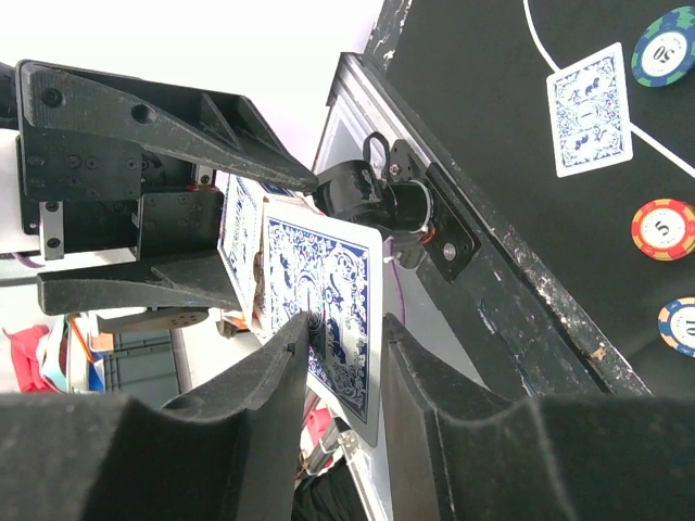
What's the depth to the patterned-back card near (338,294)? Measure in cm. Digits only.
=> 12.9
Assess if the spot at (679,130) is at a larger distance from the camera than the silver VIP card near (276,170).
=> No silver VIP card visible.
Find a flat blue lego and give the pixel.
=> Not in view.
